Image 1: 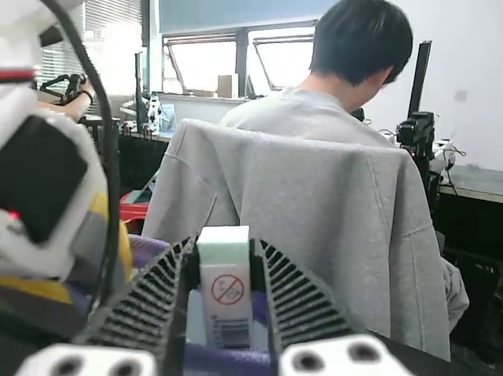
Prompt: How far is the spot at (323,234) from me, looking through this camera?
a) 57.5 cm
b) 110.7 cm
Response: a

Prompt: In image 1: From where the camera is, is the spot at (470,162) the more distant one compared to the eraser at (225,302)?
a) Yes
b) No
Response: a

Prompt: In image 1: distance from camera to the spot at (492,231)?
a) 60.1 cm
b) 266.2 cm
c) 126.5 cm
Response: c

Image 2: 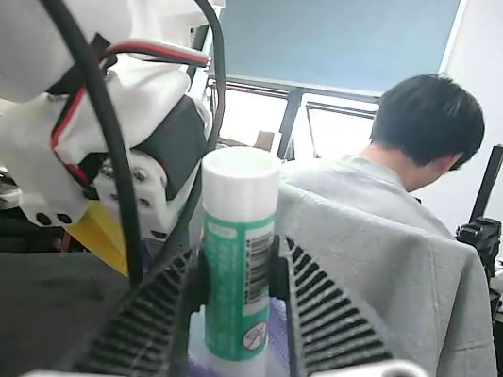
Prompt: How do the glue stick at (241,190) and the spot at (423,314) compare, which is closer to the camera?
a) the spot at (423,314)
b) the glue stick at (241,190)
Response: b

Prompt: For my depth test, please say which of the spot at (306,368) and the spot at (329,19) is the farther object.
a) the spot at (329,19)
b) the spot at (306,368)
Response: a

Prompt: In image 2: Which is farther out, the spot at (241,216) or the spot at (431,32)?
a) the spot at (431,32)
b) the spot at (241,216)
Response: a

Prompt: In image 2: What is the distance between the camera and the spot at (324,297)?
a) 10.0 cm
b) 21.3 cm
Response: a

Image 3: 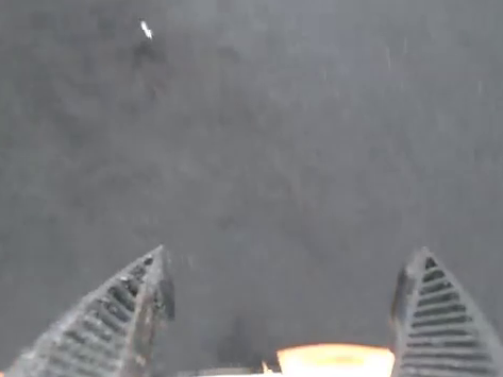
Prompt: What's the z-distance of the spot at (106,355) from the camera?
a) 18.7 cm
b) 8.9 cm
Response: b

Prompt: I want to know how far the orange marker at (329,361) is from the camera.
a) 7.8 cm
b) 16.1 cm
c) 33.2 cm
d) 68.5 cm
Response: b

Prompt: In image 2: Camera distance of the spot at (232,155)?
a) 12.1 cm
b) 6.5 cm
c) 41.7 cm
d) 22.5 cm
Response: a

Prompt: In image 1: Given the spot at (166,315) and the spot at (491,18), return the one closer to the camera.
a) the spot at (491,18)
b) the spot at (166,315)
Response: b

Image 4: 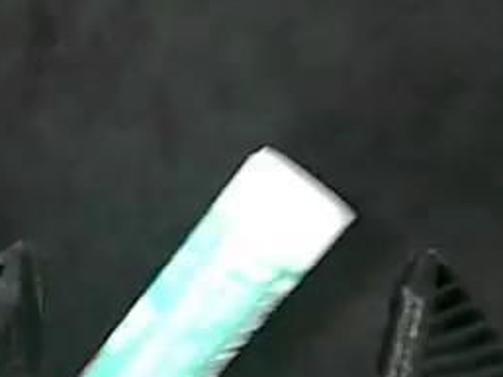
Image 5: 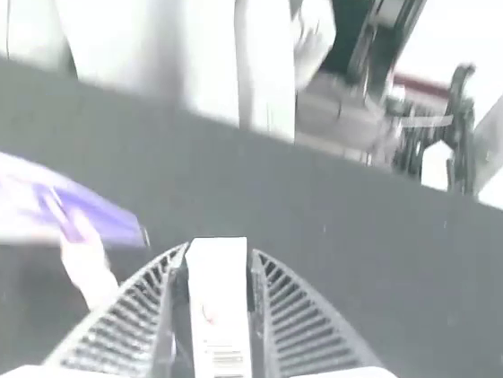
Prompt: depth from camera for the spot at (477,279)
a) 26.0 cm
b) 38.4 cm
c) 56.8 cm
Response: b

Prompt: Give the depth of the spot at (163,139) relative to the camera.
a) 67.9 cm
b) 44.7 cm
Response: b

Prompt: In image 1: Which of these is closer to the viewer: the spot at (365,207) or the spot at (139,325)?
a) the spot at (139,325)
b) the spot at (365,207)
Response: a

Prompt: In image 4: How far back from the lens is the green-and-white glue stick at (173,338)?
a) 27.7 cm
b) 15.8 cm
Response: b

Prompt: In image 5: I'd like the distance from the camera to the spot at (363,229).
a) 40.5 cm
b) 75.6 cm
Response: a

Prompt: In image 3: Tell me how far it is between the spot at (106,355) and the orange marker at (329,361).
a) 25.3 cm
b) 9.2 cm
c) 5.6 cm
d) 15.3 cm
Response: b

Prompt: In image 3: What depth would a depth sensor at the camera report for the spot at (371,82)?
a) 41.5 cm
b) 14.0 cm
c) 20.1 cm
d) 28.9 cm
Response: c

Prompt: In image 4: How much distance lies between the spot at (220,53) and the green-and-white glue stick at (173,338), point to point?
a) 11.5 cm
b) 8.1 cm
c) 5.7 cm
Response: c

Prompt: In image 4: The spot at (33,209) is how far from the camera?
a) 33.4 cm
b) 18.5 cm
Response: b

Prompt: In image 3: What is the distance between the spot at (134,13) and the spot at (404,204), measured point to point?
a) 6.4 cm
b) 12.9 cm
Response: b

